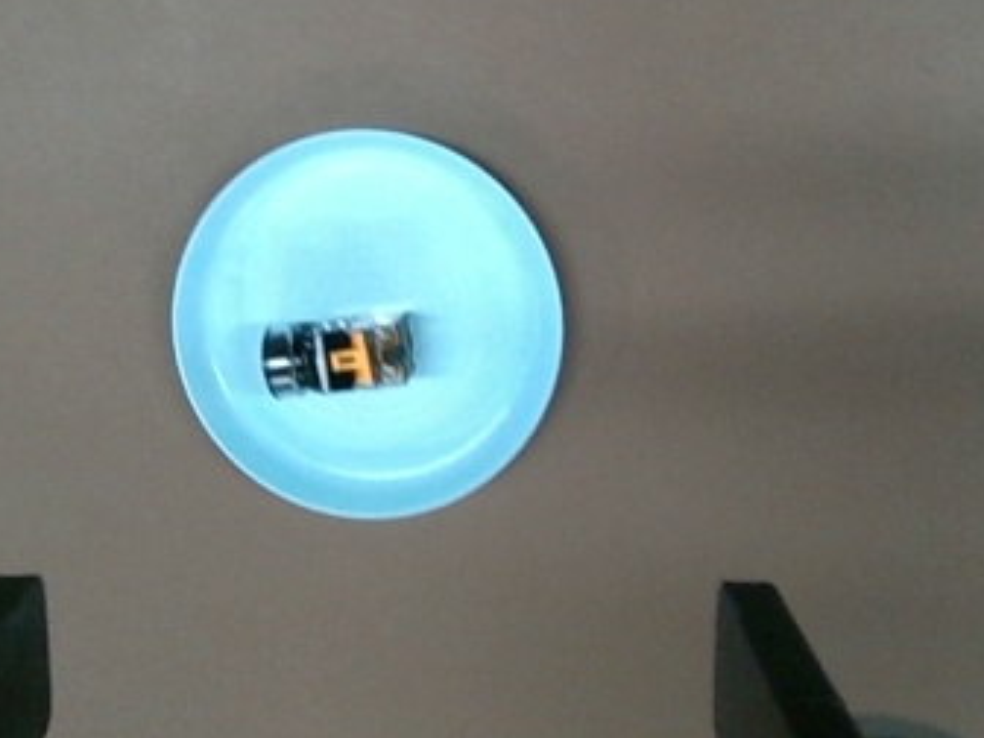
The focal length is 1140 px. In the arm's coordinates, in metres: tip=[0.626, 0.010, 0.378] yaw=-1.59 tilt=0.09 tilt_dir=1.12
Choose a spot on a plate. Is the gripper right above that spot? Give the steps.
Plate: at (475, 253)
Going straight down, the gripper lands at: (496, 303)
Error right in the image ≈ -0.009 m
Error up in the image ≈ 0.024 m
Image right, in the arm's axes = (cos(yaw), sin(yaw)) = (cos(-1.59), sin(-1.59)) = (-0.019, -1.000)
Image up, in the arm's axes = (-sin(yaw), cos(yaw)) = (1.000, -0.019)
Move = error right · image right + error up · image up = -0.009 · (-0.019, -1.000) + 0.024 · (1.000, -0.019) = (0.024, 0.009) m
Goal = tip + move = (0.626, 0.010) + (0.024, 0.009) = (0.650, 0.019) m
Length of the move = √(0.024² + 0.009²) = 0.026 m
Lined up (within 0.02 m)? 0.026 ≥ 0.02, so no
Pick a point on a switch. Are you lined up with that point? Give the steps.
Switch: at (341, 358)
Going straight down, the gripper lands at: (496, 303)
Error right in the image ≈ -0.070 m
Error up in the image ≈ -0.021 m
Image right, in the arm's axes = (cos(yaw), sin(yaw)) = (cos(-1.59), sin(-1.59)) = (-0.019, -1.000)
Image up, in the arm's axes = (-sin(yaw), cos(yaw)) = (1.000, -0.019)
Move = error right · image right + error up · image up = -0.070 · (-0.019, -1.000) + (-0.021) · (1.000, -0.019) = (-0.020, 0.070) m
Goal = tip + move = (0.626, 0.010) + (-0.020, 0.070) = (0.606, 0.080) m
Length of the move = √((-0.020)² + 0.070²) = 0.073 m
Lined up (within 0.02 m)? 0.073 ≥ 0.02, so no
